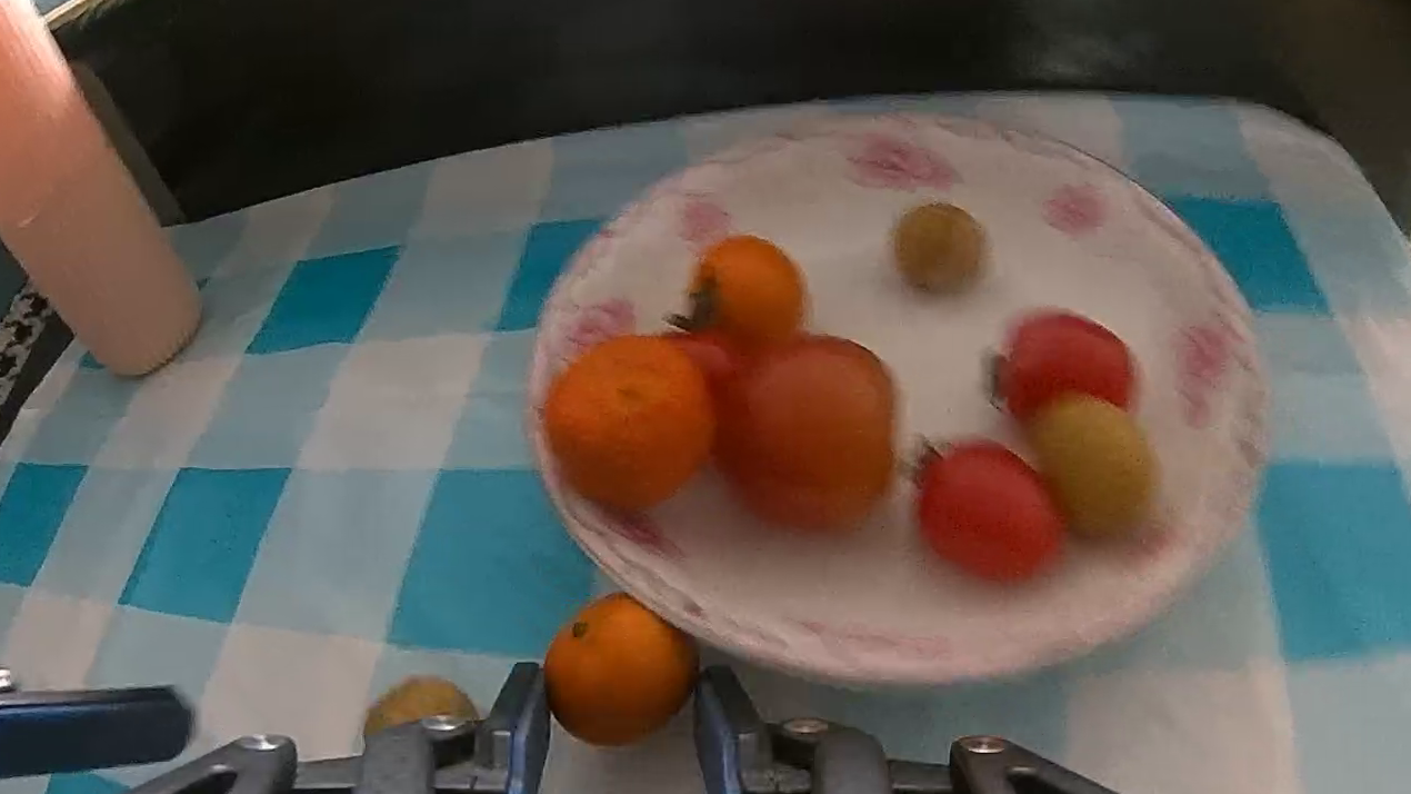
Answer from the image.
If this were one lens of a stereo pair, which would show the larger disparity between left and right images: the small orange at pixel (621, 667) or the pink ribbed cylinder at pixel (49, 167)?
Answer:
the small orange
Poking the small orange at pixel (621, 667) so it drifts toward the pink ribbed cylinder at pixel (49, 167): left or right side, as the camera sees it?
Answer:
right
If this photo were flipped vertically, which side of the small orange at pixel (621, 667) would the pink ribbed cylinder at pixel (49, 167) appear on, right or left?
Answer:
left
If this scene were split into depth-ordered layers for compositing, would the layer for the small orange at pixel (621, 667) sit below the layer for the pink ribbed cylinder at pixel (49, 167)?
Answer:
no
